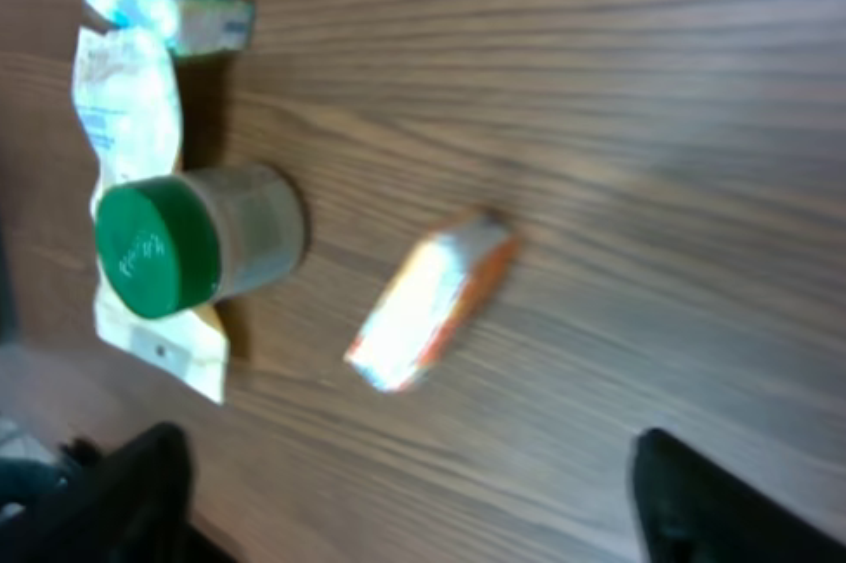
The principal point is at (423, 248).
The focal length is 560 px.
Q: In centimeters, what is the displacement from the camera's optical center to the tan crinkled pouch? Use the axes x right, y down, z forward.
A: (-16.2, -8.9, 30.4)
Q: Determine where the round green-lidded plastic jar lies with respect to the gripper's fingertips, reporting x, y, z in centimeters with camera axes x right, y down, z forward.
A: (-10.1, -4.3, 15.9)
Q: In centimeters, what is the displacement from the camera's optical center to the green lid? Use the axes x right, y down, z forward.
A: (-11.8, -0.6, 24.8)
